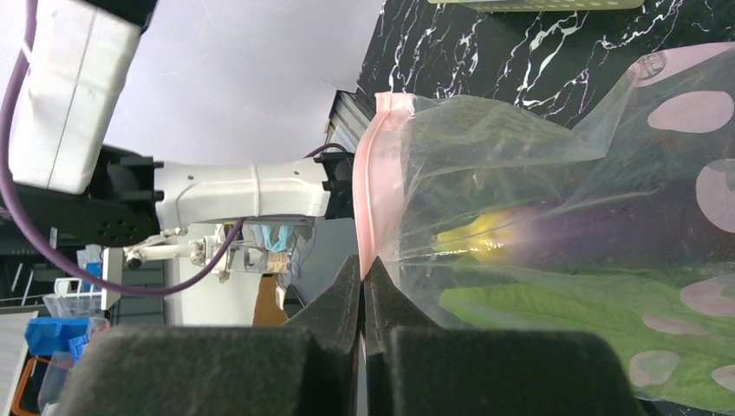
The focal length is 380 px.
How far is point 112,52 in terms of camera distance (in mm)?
267

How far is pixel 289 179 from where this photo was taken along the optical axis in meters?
0.446

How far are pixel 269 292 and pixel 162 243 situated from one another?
458 mm

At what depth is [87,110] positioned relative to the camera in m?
0.290

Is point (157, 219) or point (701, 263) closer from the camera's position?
point (701, 263)

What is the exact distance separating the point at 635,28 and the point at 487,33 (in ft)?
0.563

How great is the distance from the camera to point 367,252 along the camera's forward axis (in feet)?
0.419

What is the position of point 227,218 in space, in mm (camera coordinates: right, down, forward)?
(-167, 8, 446)

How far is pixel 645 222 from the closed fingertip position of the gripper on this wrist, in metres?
0.260

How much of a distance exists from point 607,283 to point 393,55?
1.593 feet

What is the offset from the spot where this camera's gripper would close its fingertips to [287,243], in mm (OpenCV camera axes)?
(-199, 58, 784)

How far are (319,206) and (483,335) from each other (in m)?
0.441

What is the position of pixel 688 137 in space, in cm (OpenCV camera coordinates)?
(24.3, -5.7, 28.2)

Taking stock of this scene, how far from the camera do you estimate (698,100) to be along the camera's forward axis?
0.913 ft

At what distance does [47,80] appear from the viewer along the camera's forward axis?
0.878ft

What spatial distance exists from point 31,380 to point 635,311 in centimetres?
284.0

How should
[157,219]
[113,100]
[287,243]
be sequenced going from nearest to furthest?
[113,100]
[157,219]
[287,243]

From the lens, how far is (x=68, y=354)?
2208mm

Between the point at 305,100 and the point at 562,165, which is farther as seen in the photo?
the point at 305,100

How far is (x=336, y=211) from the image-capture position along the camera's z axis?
488mm

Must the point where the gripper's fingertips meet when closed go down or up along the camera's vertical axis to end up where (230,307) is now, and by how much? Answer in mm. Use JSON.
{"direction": "down", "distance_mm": 629}

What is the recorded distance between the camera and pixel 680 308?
27.2 cm

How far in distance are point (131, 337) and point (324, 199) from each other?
43.1 centimetres

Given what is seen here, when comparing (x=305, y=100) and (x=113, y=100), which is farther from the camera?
(x=305, y=100)

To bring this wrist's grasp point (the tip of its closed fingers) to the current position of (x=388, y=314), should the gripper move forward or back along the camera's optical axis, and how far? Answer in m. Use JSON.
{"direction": "back", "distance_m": 0.063}

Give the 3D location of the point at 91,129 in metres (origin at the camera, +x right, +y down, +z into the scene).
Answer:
(-0.225, -0.067, 0.302)

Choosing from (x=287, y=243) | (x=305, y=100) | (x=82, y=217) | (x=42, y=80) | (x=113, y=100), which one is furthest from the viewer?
(x=287, y=243)
